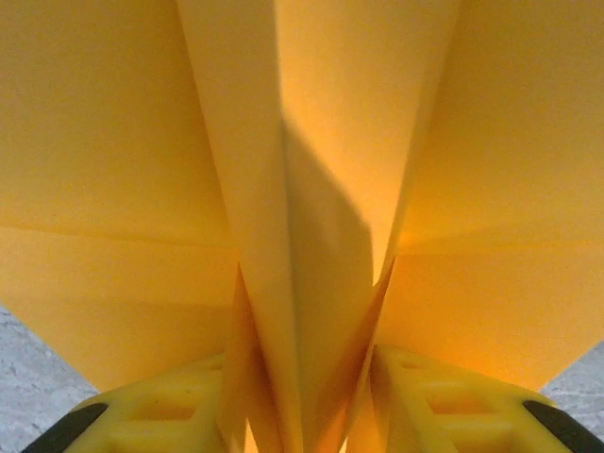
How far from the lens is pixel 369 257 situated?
3.01 inches

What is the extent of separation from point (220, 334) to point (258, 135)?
51 millimetres

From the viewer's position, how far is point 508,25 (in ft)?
0.219

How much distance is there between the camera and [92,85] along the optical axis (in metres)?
0.073

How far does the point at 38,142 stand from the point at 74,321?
42 millimetres

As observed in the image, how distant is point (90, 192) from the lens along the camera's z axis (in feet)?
0.274

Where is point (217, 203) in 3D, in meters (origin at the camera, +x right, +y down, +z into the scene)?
(-0.020, -0.005, 0.084)

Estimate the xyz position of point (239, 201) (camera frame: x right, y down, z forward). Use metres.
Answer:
(-0.013, -0.005, 0.072)

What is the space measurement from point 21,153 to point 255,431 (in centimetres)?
7.9

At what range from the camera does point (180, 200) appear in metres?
0.084

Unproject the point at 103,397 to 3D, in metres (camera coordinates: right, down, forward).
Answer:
(-0.037, 0.031, 0.066)

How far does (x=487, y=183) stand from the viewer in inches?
3.14

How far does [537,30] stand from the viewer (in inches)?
2.64

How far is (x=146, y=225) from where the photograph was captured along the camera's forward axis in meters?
0.087

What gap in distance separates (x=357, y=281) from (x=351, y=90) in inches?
1.47

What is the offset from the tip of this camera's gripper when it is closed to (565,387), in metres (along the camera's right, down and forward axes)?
(0.067, 0.007, 0.003)

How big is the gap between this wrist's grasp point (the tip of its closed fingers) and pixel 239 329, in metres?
0.025

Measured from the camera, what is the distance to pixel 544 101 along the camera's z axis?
0.237 feet

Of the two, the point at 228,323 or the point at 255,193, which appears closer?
the point at 255,193

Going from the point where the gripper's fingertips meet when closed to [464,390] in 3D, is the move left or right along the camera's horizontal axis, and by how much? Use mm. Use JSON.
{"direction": "right", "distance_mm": 29}

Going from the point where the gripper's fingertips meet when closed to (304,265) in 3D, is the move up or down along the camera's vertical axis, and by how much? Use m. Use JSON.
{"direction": "up", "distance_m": 0.028}

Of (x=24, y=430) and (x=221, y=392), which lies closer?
(x=221, y=392)

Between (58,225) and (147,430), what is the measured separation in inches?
2.15

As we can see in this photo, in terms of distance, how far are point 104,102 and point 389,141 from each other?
0.190ft
